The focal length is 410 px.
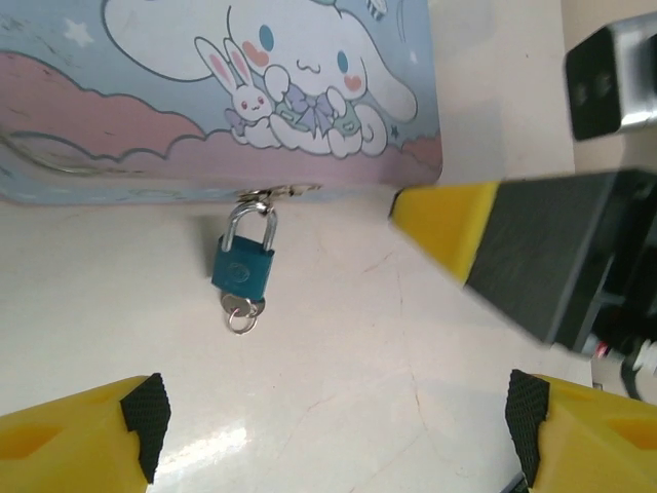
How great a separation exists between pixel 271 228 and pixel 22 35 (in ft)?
0.36

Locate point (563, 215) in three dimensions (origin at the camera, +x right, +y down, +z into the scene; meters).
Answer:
(0.073, -0.010, 0.125)

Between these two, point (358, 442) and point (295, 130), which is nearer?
point (295, 130)

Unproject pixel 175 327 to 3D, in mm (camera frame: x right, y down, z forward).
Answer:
(-68, 36, 177)

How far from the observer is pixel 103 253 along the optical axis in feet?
0.53

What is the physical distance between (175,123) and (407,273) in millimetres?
220

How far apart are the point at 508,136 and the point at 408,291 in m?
0.25

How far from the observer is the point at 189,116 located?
110mm

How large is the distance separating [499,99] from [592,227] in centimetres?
35.8

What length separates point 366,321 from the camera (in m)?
0.26

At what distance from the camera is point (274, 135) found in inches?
5.11

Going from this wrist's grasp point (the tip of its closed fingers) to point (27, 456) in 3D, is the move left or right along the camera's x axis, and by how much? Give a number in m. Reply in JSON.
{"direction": "left", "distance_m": 0.048}

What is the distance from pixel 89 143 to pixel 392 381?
0.787 feet

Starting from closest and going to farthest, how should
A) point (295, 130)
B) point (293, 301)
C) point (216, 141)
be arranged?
1. point (216, 141)
2. point (295, 130)
3. point (293, 301)

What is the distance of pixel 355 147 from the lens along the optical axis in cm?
15.6

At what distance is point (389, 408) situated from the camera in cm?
27.4

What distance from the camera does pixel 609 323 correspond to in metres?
0.15

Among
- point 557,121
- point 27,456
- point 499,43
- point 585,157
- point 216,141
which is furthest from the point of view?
point 585,157

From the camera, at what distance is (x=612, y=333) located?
0.14 m

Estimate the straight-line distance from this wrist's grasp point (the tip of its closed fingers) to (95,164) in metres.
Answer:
0.08

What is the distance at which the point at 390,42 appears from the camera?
0.574ft

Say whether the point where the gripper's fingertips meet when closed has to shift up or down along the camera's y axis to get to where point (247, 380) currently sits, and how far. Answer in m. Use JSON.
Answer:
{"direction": "down", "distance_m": 0.032}

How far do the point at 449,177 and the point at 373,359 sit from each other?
0.571ft

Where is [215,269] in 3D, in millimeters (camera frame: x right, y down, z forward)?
(-52, 11, 186)

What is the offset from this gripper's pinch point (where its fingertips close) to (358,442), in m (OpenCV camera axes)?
(0.017, 0.088, 0.158)

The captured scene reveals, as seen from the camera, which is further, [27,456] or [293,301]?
[293,301]

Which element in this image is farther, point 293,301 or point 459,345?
point 459,345
